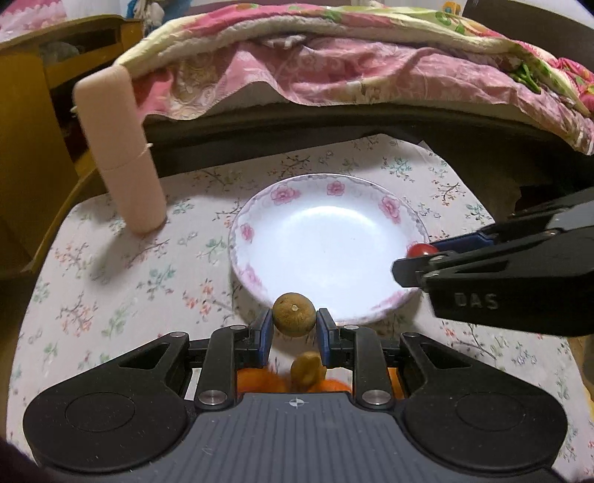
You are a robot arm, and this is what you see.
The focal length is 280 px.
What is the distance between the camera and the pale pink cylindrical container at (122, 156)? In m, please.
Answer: 0.212 m.
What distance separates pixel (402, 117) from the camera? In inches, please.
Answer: 14.3 in.
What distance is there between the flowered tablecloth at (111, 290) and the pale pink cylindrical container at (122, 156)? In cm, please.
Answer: 13.1 cm.
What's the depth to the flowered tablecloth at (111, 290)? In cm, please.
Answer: 23.2 cm.
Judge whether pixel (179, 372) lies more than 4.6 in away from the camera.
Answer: No.
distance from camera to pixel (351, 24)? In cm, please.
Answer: 29.1 cm.
